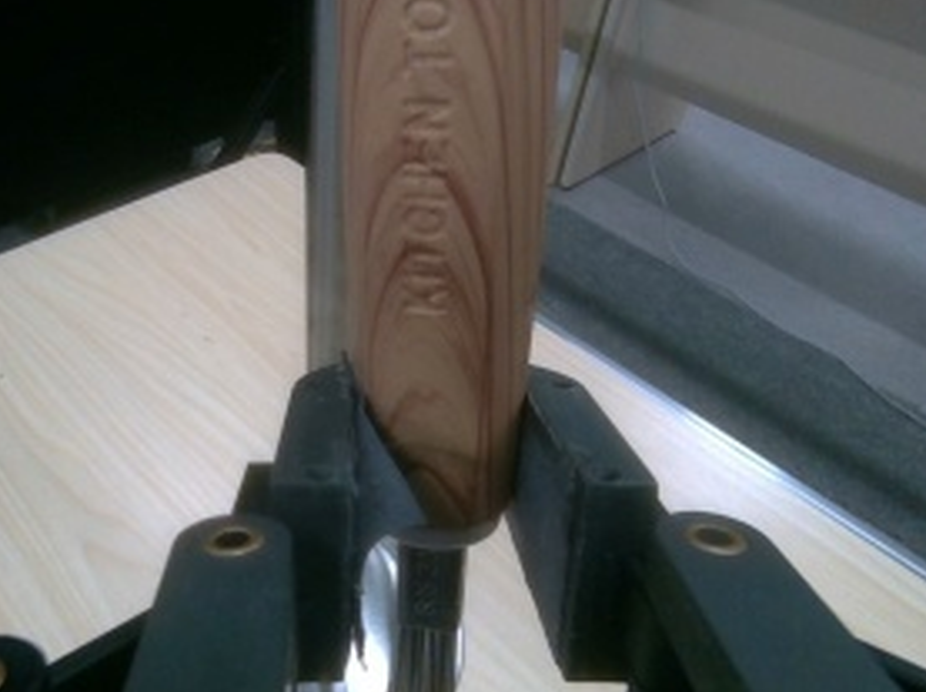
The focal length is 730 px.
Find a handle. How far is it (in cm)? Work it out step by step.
Location: (446, 275)
Edges: (345, 250), (539, 250)
Span in the image = 539 - 345 = 194 px
Real span ≈ 2.3 cm
Depth = focal length · real span / span in the image = 730 · 2.3 / 194 = 8.7 cm
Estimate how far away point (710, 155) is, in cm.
214.5
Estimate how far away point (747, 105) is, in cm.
153.3
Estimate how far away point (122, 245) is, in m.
0.590
